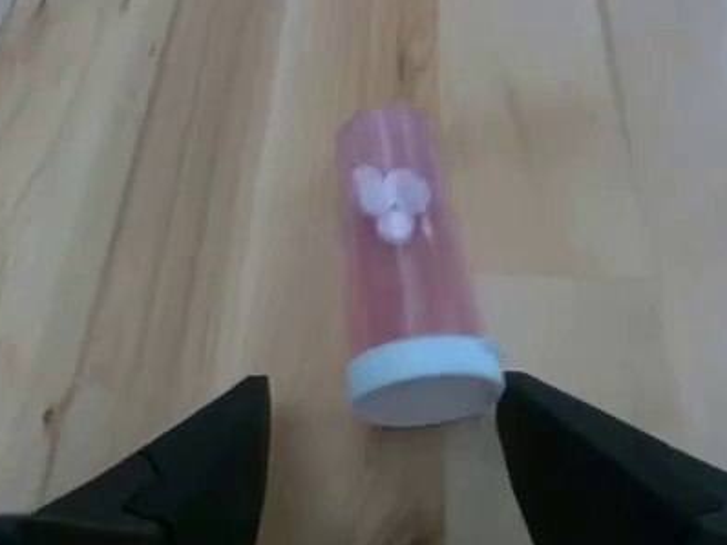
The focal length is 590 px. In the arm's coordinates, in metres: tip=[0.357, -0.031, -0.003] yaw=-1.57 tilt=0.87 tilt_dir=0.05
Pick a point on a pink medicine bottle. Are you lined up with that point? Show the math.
Pink medicine bottle: pixel (408, 266)
Going straight down, the gripper lands at: (383, 401)
Gap right in the image: about 0.006 m
Gap up in the image: about 0.028 m
Image right, in the arm's axes = (cos(yaw), sin(yaw)) = (cos(-1.57), sin(-1.57)) = (0.001, -1.000)
Image up, in the arm's axes = (-sin(yaw), cos(yaw)) = (1.000, 0.001)
Move = gap right * image right + gap up * image up = 0.006 * (0.001, -1.000) + 0.028 * (1.000, 0.001) = (0.028, -0.006) m
New position = tip + move = (0.357, -0.031) + (0.028, -0.006) = (0.385, -0.037) m
Distance to move = sqrt(0.028^2 + (-0.006)^2) = 0.029 m
Lined up (within 0.02 m)? 0.029 >= 0.02, so no
